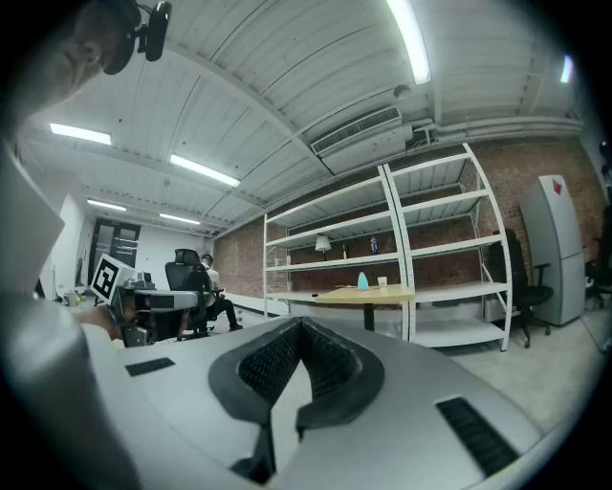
[INFO] the cup located at 382,281 distance from viewpoint: 0.99m
[INFO] point 316,260 vs the table located at 370,298 closest: the table located at 370,298
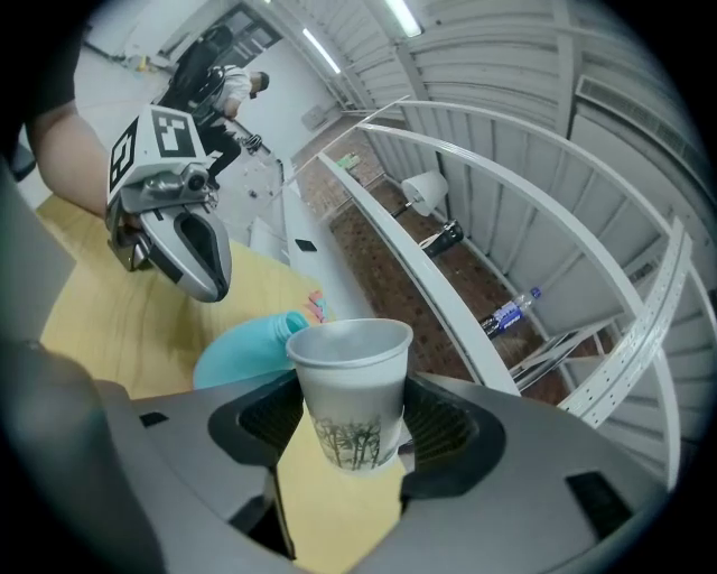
[INFO] point 248,221 distance from viewpoint: 1.63m
[INFO] point 382,163 vs point 326,196 closest: point 382,163
